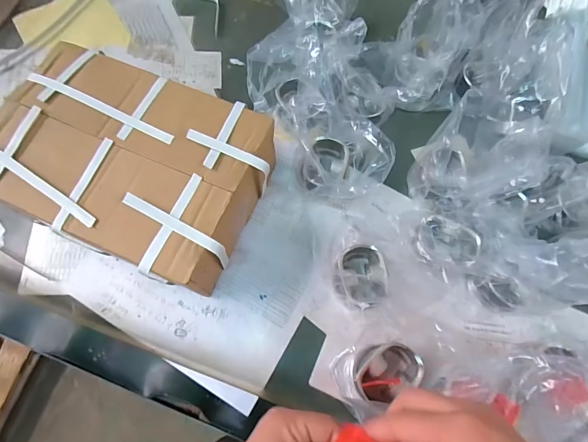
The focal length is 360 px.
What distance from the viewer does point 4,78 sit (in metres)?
0.564

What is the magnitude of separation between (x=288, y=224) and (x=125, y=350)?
259 millimetres

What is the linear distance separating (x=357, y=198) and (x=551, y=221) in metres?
0.255

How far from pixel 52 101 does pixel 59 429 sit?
1.116 m

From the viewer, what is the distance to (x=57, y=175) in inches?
15.62

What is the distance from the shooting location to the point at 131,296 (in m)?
0.463

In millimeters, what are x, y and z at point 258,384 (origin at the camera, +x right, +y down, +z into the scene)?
(-43, 198, 433)

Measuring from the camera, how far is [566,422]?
337mm

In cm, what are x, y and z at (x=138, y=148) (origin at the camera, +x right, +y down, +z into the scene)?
(-18.0, -8.4, 40.9)

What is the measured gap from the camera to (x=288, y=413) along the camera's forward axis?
0.258 metres

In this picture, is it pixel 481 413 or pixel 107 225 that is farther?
pixel 107 225

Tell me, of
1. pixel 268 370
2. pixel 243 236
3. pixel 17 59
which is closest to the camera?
pixel 268 370

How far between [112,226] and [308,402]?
0.990 ft

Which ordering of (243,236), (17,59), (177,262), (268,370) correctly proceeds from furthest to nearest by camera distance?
(17,59) > (243,236) > (268,370) > (177,262)

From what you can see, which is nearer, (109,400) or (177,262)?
(177,262)

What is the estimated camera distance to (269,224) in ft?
1.627

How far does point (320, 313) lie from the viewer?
1.520 feet

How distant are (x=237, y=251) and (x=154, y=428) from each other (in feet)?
3.008

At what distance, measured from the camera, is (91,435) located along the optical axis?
1083 millimetres

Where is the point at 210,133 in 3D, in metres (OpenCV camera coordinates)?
(-0.102, -0.107, 0.433)

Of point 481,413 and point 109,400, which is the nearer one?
point 481,413

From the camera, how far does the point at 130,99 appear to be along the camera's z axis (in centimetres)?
43.1

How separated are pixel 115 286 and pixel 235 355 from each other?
7.16 inches
